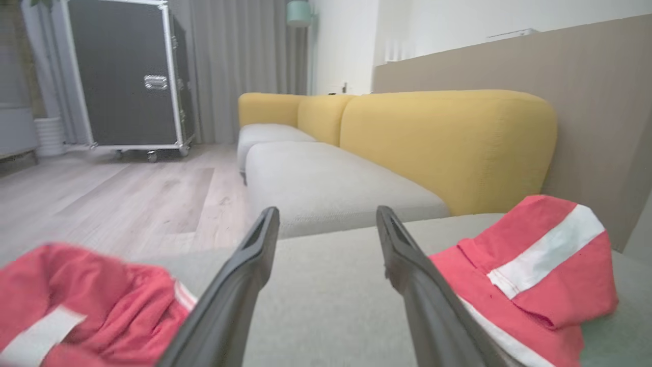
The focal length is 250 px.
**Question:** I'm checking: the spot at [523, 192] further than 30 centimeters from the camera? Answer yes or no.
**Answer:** yes

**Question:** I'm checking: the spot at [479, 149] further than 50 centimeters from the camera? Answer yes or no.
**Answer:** yes

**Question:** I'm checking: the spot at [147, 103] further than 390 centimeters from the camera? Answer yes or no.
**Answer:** no

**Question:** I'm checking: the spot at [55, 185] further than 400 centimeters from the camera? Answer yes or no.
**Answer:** no

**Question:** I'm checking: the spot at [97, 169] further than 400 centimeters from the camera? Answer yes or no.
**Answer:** no

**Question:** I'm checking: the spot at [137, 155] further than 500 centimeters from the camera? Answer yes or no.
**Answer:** no

